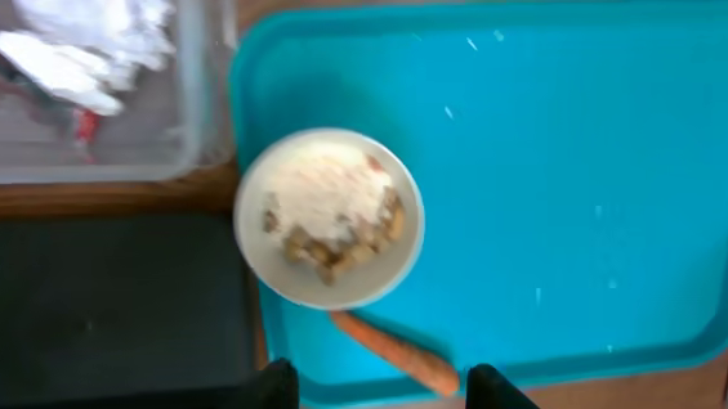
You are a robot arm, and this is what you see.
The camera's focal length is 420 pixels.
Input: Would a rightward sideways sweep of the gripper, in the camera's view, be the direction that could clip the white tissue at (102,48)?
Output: No
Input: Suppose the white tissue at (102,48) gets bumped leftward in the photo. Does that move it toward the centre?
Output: No
